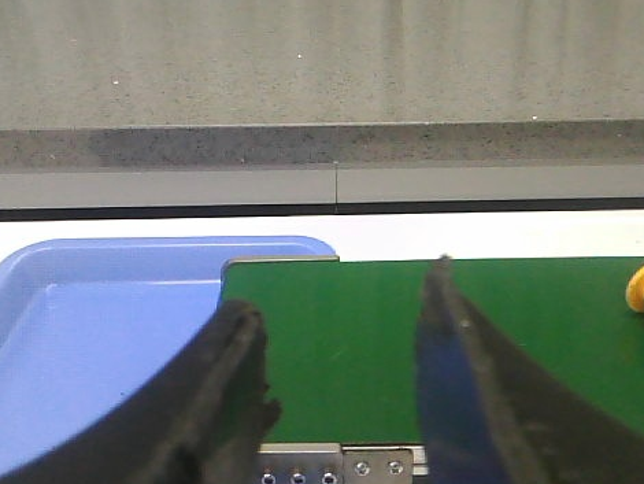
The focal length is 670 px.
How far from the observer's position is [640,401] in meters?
0.347

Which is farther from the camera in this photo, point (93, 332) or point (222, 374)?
point (93, 332)

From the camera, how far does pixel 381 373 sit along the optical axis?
369 mm

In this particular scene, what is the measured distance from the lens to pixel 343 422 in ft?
1.124

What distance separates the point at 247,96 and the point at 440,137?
0.193 meters

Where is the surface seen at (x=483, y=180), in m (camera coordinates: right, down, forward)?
(0.149, -0.057, 0.615)

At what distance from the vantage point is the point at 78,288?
0.552m

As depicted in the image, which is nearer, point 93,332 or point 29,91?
point 93,332

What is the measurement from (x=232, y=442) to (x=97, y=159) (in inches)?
21.93

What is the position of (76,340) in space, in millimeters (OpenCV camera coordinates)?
(-177, 70, 501)

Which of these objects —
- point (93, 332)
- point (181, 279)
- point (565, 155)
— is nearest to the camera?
point (93, 332)

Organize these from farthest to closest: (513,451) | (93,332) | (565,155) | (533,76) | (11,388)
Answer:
(533,76), (565,155), (93,332), (11,388), (513,451)

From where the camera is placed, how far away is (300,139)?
1.945 ft

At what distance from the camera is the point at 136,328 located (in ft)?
1.675

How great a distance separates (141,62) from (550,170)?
44.9cm

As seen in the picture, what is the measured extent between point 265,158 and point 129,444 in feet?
1.777

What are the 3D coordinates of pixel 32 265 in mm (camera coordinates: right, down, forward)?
(-228, 17, 542)

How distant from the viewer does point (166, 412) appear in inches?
3.14

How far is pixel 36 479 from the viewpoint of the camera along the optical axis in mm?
67

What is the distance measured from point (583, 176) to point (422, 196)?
0.483ft

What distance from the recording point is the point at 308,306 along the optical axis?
16.53 inches

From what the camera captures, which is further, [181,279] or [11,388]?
[181,279]
